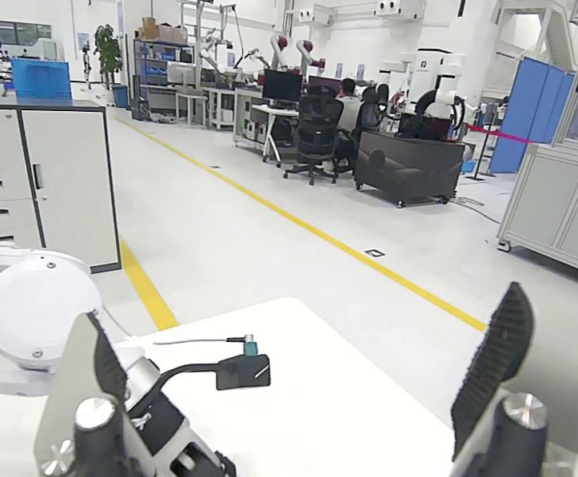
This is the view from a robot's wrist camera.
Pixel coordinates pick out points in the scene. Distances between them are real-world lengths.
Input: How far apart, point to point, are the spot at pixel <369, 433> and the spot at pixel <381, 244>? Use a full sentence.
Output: The spot at pixel <381, 244> lies at a distance from the spot at pixel <369, 433> of about 2.60 m.
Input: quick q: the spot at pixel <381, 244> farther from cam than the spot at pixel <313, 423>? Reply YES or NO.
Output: YES
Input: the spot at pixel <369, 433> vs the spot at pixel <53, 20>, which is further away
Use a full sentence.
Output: Of the spot at pixel <369, 433> and the spot at pixel <53, 20>, the one sitting further away is the spot at pixel <53, 20>.
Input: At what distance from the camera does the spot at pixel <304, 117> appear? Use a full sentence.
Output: The depth at the spot at pixel <304, 117> is 4.43 m.
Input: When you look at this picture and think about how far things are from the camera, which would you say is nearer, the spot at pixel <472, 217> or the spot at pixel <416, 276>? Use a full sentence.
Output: In this photo, of the spot at pixel <472, 217> and the spot at pixel <416, 276>, the one closer to the camera is the spot at pixel <416, 276>.
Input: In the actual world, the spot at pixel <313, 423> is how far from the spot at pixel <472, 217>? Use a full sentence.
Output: The spot at pixel <313, 423> and the spot at pixel <472, 217> sit about 3.84 m from each other.
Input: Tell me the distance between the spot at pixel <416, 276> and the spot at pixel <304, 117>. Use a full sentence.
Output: The spot at pixel <416, 276> and the spot at pixel <304, 117> are 2.57 m apart.
